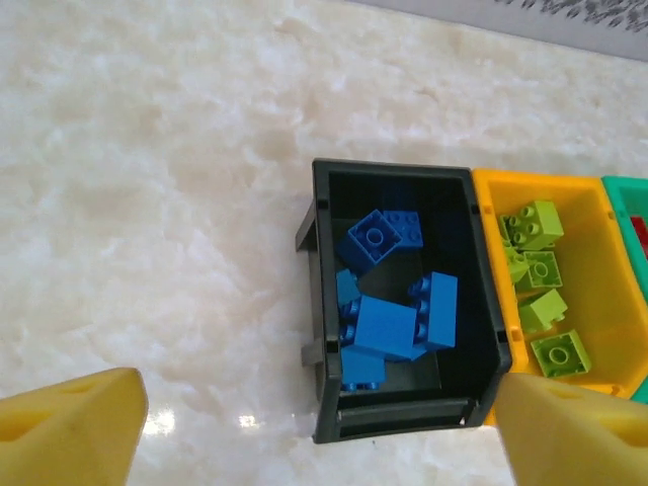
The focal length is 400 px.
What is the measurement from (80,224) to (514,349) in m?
0.32

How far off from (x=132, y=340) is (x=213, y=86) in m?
0.23

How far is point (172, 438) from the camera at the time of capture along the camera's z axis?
0.26 metres

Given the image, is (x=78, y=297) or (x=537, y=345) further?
(x=537, y=345)

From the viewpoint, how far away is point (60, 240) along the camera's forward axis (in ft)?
0.95

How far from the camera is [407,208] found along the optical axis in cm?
32.7

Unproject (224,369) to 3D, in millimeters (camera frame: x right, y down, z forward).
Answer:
(-66, 88, 284)

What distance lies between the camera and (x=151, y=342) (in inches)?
11.03

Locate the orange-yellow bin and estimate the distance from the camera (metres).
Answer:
[587,193], 0.319 metres

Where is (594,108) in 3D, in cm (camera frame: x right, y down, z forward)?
(33.2, -16.4, 47.0)

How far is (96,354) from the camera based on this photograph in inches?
10.63

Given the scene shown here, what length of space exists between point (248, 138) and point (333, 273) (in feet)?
0.57

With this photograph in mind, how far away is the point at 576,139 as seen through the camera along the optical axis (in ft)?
1.46

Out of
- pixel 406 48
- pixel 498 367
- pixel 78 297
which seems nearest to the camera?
pixel 498 367

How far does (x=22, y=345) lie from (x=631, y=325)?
42.6 centimetres

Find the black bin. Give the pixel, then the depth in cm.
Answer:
(322, 305), 23.6 cm

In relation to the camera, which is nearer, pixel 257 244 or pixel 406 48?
pixel 257 244

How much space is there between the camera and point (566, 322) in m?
0.34

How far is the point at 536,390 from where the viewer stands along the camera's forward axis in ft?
0.26
